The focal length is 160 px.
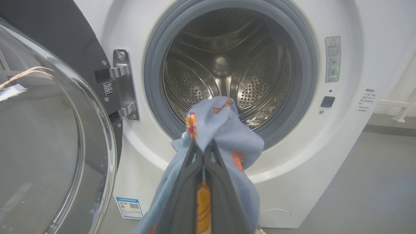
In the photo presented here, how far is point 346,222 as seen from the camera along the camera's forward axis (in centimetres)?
53.0

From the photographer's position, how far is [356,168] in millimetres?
771

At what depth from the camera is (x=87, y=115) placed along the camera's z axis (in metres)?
0.167

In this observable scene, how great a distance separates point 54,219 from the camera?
0.647ft

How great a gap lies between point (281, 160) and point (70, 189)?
0.404 meters

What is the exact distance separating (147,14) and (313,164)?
1.494ft

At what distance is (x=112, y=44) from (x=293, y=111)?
0.363 metres

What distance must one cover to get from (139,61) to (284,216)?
55.7cm

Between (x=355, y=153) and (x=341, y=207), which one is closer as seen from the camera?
(x=341, y=207)

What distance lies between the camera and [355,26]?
0.784 ft

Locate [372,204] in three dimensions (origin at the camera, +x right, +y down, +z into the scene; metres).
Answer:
(0.665, 0.373, 0.590)

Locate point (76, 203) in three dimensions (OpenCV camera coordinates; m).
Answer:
(-0.178, 0.125, 0.208)

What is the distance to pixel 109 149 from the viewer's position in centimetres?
17.3

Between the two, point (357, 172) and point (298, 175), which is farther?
point (357, 172)

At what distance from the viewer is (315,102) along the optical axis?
31.3cm

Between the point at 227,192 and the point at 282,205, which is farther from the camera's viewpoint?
the point at 282,205

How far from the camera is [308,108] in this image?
0.322 m
